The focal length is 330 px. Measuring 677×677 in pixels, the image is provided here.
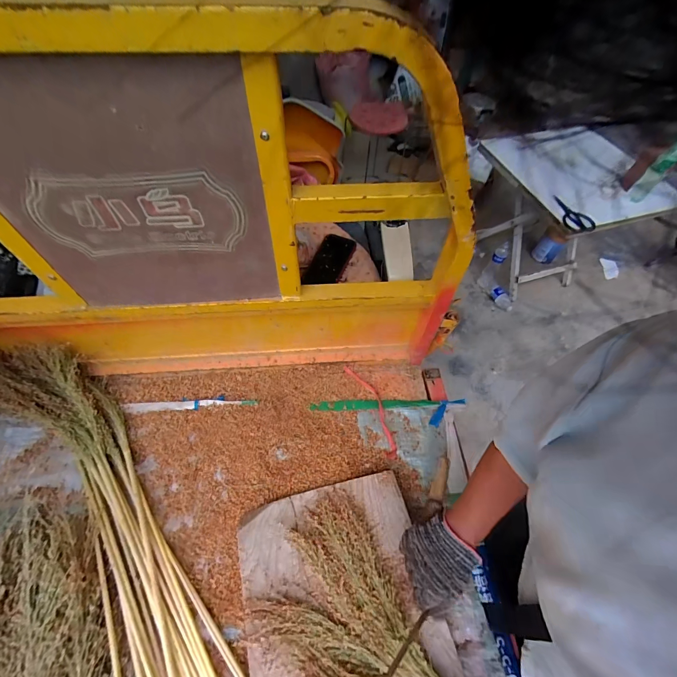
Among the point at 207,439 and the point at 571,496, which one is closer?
the point at 571,496

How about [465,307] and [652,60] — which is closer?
[652,60]

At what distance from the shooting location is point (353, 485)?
24.48 inches

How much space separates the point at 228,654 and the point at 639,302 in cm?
217.3

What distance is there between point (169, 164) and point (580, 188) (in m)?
1.524

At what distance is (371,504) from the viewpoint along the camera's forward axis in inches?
23.84

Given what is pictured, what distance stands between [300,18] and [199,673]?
32.73 inches

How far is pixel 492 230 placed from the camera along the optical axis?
1.680 meters

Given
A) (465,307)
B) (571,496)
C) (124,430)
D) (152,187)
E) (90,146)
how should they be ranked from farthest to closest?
(465,307), (124,430), (152,187), (90,146), (571,496)

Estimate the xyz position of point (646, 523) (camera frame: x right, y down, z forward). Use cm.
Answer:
(18.8, 11.3, 20.2)

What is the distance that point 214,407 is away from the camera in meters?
0.734

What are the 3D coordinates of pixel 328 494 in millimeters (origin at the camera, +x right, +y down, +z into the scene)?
(-18, 288, 611)

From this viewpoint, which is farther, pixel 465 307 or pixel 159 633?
pixel 465 307

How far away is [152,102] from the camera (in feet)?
1.075

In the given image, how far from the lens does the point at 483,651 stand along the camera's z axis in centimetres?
53.4

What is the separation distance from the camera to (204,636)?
0.525m

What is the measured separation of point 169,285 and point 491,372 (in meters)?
1.300

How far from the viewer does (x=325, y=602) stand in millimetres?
526

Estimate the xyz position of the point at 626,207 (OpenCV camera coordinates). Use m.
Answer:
(1.068, -0.484, 1.227)

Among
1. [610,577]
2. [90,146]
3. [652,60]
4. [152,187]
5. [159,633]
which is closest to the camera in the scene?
[610,577]

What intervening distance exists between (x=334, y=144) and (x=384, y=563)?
1174 millimetres

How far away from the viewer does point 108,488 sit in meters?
0.622

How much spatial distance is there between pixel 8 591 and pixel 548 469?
0.762 m
